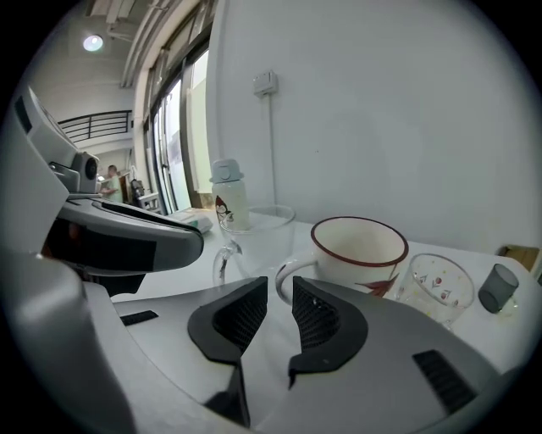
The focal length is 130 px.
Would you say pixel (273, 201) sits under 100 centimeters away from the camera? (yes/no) Yes
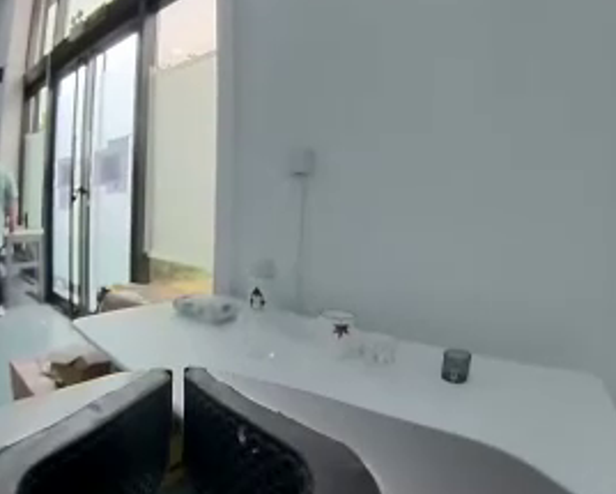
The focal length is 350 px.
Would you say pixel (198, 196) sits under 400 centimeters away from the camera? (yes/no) Yes
